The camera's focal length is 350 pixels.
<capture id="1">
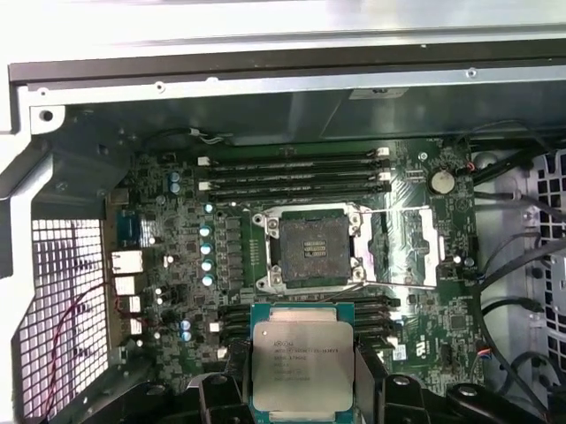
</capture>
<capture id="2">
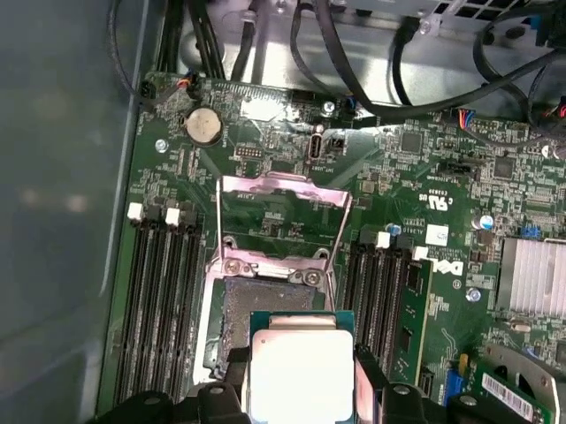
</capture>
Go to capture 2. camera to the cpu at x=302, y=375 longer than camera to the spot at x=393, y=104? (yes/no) No
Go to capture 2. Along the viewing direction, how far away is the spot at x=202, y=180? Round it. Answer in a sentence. It's roughly 21 centimetres from the lens.
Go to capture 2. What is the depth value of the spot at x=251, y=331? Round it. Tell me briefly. Close to 15 centimetres.
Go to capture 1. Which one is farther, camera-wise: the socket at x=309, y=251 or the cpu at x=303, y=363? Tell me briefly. Probably the socket.
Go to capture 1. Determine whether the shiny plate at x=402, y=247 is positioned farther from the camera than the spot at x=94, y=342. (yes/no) Yes
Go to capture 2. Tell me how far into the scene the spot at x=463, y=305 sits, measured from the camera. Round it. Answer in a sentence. It's about 21 centimetres away.
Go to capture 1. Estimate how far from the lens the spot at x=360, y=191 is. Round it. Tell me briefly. Maybe 30 centimetres.
